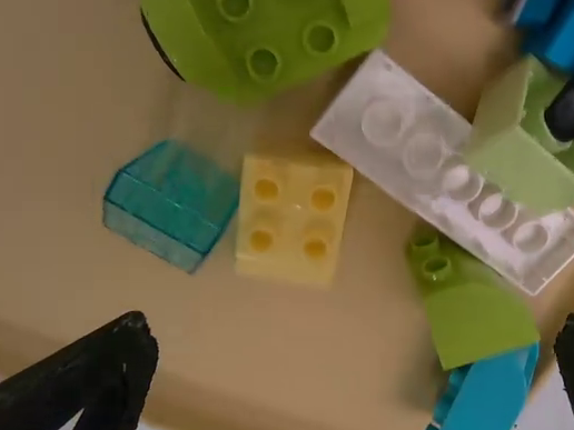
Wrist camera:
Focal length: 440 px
If the robot picked up the studded yellow block at (294, 198), would it need to carry it left or right to reach the white block at (385, 125)?
Right
To be placed on the studded yellow block at (294, 198), does the white block at (385, 125) have to go down or up in the frame?
Down
